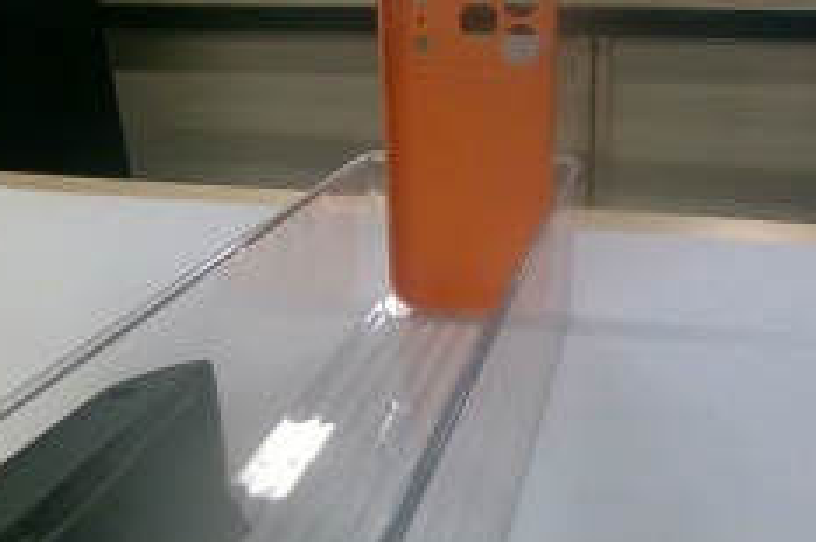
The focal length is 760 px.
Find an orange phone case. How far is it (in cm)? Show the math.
Location: (467, 1)
Edge pixels: (386, 132), (551, 132)
Size in the image = 551 - 386 = 165 px
True size ≈ 7.3 cm
Depth = focal length × true size / size in the image = 760 × 7.3 / 165 = 33.6 cm
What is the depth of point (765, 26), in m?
1.040
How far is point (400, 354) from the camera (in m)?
0.328
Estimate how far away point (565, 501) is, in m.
0.244
